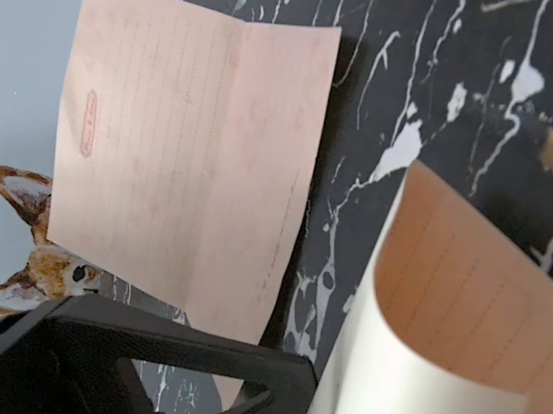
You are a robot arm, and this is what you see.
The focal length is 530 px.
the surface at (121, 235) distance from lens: 0.314 m
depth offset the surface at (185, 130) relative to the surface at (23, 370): 0.139 m
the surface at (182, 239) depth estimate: 0.289 m
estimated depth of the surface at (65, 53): 0.557 m
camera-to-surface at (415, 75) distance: 0.146 m
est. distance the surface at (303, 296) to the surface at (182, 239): 0.122 m
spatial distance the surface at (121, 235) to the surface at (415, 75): 0.213 m
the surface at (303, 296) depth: 0.180 m
